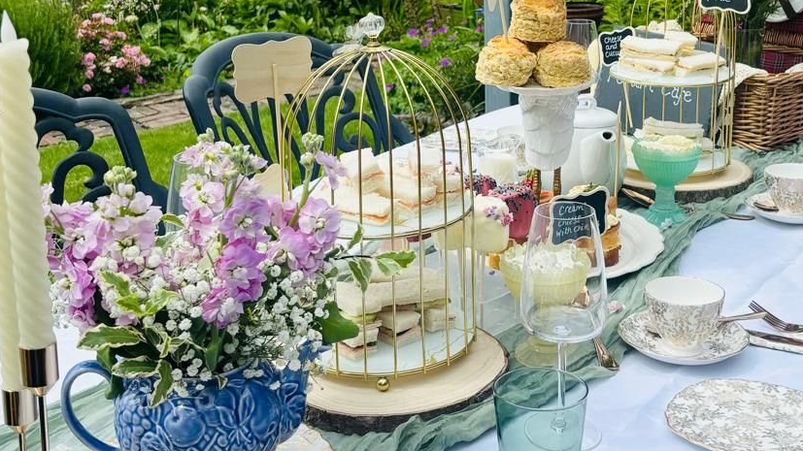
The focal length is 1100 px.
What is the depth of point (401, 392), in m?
1.417
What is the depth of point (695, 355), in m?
1.561
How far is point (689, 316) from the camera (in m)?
1.560
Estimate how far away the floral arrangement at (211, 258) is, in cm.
107.7
